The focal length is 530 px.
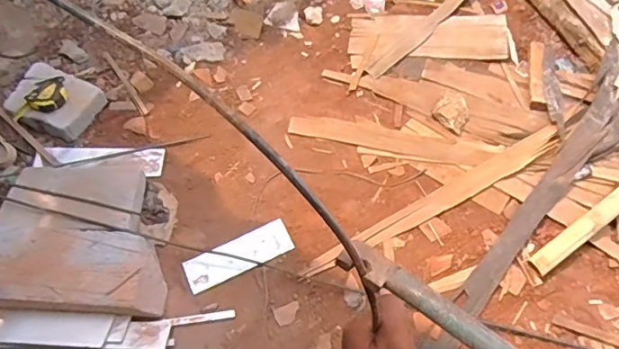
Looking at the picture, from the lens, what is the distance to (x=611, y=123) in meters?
1.541

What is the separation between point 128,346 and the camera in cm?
127.5

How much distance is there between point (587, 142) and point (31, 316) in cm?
155.7

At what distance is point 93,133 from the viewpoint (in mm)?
1634

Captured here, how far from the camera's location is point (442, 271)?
4.525 feet

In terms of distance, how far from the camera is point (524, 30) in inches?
69.37

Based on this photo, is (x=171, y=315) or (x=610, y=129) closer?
(x=171, y=315)

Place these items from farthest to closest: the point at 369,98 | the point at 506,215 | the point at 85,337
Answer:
the point at 369,98 → the point at 506,215 → the point at 85,337

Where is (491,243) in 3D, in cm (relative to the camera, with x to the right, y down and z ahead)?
(48.6, 18.4, 141.6)

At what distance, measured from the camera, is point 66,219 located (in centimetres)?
139.6

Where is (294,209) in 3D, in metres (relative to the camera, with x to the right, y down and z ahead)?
(-0.042, 0.097, 1.492)

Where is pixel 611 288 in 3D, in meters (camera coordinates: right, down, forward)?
(0.780, 0.294, 1.372)

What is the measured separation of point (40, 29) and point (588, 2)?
1.843 meters

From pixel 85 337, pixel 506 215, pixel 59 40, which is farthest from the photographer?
pixel 59 40

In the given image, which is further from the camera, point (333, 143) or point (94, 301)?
point (333, 143)

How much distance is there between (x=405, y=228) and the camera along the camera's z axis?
1446 mm

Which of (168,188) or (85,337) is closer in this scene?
(85,337)

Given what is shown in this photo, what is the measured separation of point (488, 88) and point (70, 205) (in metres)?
1.266

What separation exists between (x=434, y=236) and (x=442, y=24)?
77.5 cm

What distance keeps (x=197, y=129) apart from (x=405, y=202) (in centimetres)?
67.1

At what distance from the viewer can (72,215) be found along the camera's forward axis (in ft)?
4.600

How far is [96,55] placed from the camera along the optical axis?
5.943 ft

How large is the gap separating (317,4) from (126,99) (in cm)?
75.6
